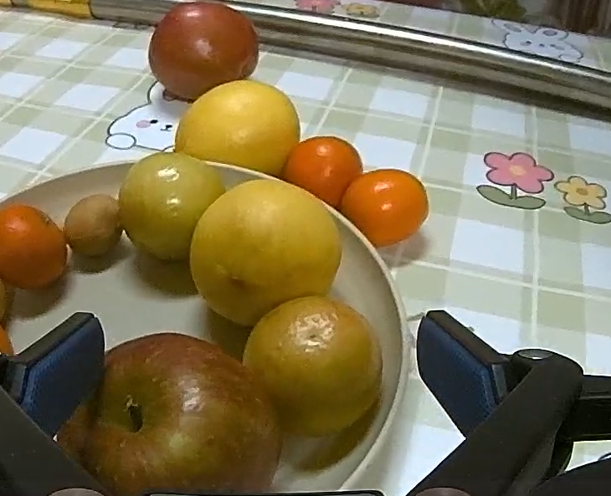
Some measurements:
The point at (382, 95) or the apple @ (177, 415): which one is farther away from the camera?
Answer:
The farther one is the point at (382, 95).
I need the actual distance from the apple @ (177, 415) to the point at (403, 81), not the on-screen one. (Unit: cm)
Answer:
I'd say 34.4 cm.
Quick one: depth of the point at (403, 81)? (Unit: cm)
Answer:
I'd estimate 43.5 cm.
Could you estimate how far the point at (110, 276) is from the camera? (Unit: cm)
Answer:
I'd estimate 26.8 cm.
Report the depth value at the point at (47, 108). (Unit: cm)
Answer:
Roughly 39.6 cm.
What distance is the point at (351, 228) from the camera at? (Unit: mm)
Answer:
259 mm.
